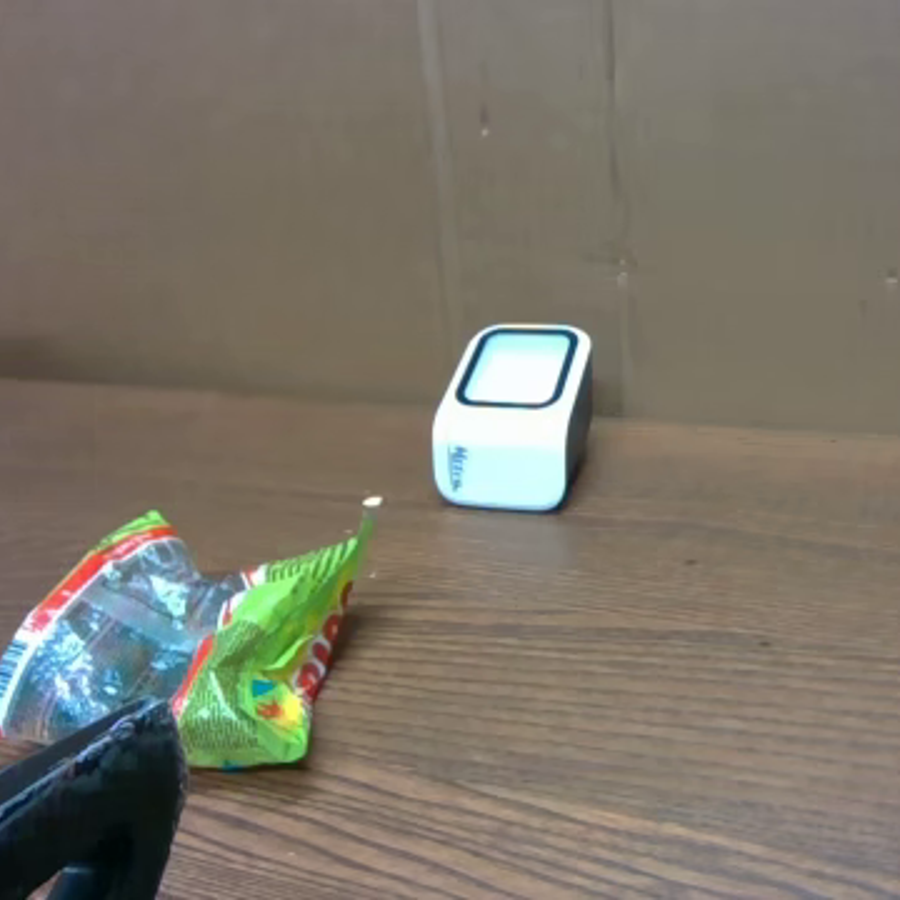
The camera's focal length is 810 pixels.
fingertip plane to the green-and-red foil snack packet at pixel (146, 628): 227 mm
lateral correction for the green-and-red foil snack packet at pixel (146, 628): left
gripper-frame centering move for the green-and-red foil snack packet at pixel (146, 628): left 195 mm; down 157 mm
